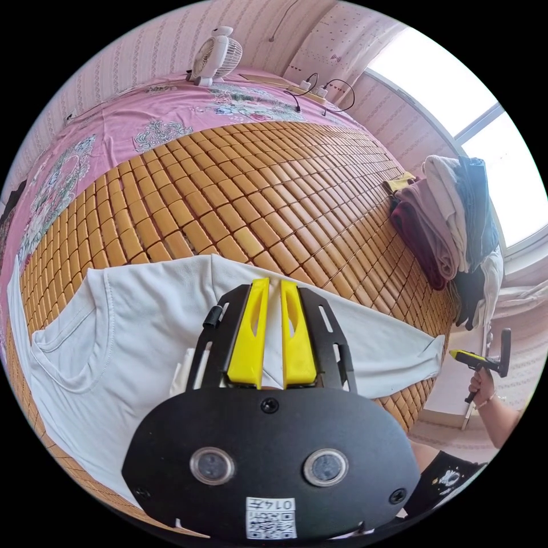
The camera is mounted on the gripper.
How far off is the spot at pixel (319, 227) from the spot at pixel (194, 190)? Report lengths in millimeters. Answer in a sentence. Going straight from the spot at pixel (194, 190) to the spot at pixel (319, 227) covers 251 mm.
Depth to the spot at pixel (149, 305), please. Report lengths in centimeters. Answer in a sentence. In camera coordinates, the spot at pixel (149, 305) has a depth of 17 cm.
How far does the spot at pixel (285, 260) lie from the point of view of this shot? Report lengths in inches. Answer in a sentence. In this image, the depth of the spot at pixel (285, 260) is roughly 10 in.
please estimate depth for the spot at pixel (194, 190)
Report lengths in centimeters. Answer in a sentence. The camera is separated from the spot at pixel (194, 190) by 24 cm.
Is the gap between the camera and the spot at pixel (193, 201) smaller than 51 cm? yes
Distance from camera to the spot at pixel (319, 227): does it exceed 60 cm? no
